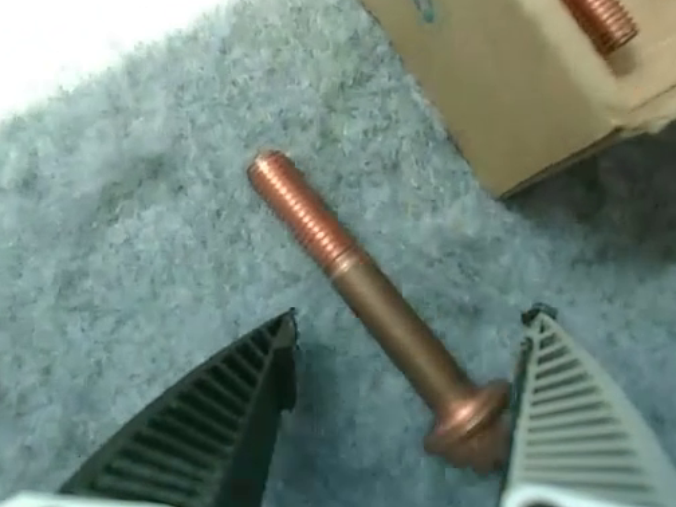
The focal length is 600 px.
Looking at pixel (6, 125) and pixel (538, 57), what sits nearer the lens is pixel (538, 57).
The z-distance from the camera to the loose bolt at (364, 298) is 12.3 cm.
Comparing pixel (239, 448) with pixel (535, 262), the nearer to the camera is pixel (239, 448).
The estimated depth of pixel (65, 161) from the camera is 13.0 cm.
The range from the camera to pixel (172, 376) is 12.4 cm.
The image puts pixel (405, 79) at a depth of 13.8 cm.
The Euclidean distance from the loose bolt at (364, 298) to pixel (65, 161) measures 7.1 cm.
